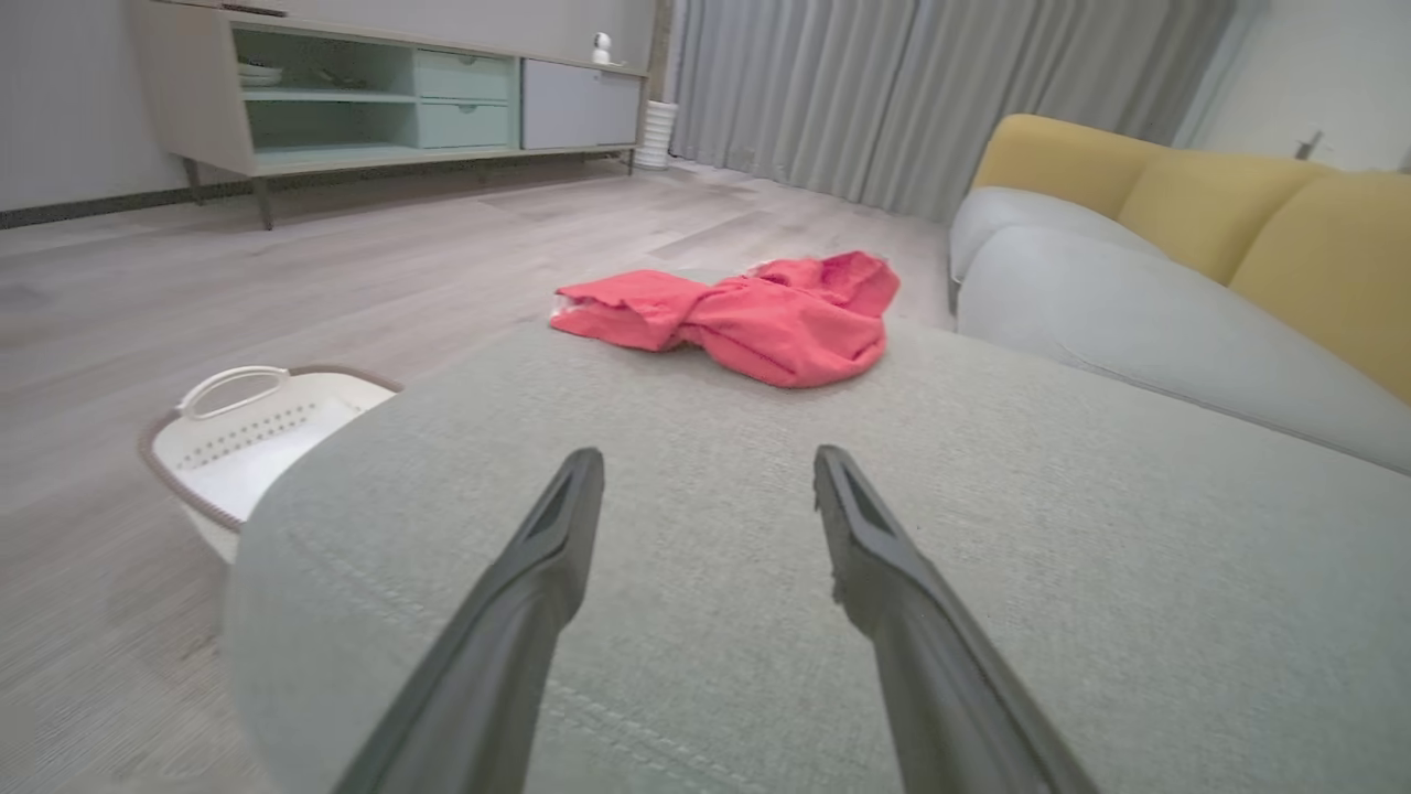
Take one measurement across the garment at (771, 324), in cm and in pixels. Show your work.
Physical span ≈ 21.0 cm
Edge pixels: (598, 340), (884, 315)
Apparent span = √((884 − 598)² + (340 − 315)²) = 287 px
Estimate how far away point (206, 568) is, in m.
0.584
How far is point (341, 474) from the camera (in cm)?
25.7
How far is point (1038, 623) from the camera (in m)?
0.219
